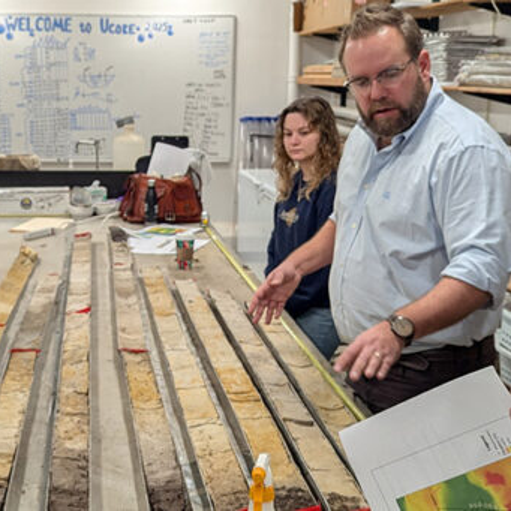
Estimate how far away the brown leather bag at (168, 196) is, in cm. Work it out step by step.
Endpoints: (119, 205), (202, 205)
Real size ≈ 41.1 cm
Size in pixels = 202 − 119 = 83 px
Focal length ≈ 790 px
Distance = focal length × real size / size in pixels = 790 × 41.1 / 83 = 391.2 cm
